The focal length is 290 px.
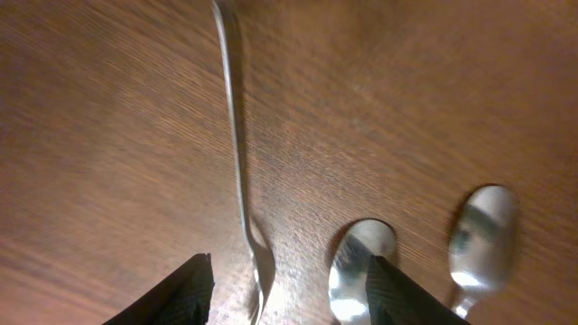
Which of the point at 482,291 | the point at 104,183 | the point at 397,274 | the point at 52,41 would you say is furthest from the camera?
the point at 482,291

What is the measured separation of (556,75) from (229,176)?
7.17 inches

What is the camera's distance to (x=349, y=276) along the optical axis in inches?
6.87

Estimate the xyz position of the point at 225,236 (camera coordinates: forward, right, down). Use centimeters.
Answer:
(17.3, -3.6, 4.4)

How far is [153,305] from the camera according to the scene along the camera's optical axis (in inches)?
2.42

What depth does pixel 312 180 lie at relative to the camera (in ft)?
0.540

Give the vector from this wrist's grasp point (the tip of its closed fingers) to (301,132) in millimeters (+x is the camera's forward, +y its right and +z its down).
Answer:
(62, 8, -50)

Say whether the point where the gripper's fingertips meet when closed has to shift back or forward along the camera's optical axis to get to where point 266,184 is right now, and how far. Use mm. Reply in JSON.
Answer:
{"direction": "forward", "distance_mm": 70}

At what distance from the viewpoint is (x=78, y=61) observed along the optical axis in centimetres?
14.3

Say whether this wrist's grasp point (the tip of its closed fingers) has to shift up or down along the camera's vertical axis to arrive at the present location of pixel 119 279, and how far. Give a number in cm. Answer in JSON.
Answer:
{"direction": "down", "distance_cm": 3.8}

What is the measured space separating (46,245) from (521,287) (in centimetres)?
29.9

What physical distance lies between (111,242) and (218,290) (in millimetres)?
70

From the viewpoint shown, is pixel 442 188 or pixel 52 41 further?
pixel 442 188

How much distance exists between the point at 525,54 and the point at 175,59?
0.178 m

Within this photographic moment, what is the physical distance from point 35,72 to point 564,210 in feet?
0.998

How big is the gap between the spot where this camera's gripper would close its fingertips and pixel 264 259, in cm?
8.8

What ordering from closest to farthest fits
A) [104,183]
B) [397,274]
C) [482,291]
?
[397,274]
[104,183]
[482,291]

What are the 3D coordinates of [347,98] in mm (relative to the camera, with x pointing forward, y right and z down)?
(153, 32, -33)

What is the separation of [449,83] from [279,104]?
0.089m

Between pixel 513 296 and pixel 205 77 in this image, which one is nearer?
pixel 205 77

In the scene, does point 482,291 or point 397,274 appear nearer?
point 397,274

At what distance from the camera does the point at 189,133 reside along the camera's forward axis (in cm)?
15.5

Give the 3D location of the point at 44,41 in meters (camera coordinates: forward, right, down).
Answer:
(0.139, -0.116, -0.058)

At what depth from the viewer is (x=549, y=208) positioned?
0.176 m

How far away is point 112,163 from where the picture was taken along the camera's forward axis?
0.158m

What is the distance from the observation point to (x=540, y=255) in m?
0.185

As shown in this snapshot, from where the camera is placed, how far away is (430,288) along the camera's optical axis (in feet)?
0.621
